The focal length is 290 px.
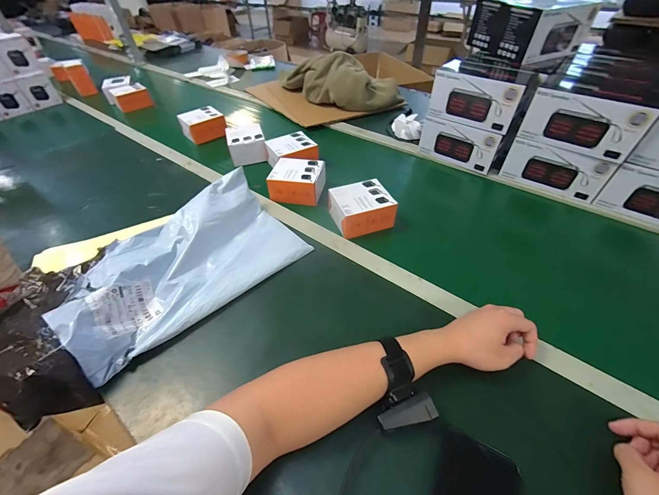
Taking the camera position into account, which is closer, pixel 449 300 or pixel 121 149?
pixel 449 300

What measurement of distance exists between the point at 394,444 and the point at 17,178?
41.60 inches

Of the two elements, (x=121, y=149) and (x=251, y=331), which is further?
(x=121, y=149)

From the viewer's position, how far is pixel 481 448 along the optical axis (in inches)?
12.96

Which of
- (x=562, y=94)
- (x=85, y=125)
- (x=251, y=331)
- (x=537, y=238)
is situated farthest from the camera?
(x=85, y=125)

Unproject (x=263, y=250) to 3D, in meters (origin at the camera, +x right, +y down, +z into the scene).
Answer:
(-0.122, 0.006, 0.539)

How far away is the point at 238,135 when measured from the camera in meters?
0.761

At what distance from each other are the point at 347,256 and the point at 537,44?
2.101 feet

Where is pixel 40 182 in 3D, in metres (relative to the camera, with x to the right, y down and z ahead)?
(-0.751, -0.169, 0.755)

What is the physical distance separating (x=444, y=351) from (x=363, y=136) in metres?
0.694

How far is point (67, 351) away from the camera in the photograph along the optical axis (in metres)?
0.357

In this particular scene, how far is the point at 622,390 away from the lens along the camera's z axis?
14.21 inches

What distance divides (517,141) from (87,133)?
1245 mm

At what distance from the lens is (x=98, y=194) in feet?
2.341

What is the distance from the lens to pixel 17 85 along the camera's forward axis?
0.973 meters

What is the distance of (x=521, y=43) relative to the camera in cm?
65.0

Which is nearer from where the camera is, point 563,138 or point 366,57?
point 563,138

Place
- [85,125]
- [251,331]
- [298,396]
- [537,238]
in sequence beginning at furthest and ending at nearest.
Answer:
[85,125] > [537,238] > [251,331] > [298,396]

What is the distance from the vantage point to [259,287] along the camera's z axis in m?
0.491

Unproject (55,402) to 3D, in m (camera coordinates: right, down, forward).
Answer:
(-0.338, 0.191, 0.359)

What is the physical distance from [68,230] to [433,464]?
0.781m

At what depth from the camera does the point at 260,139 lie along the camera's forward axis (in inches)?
30.33

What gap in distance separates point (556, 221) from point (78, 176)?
1.229 meters
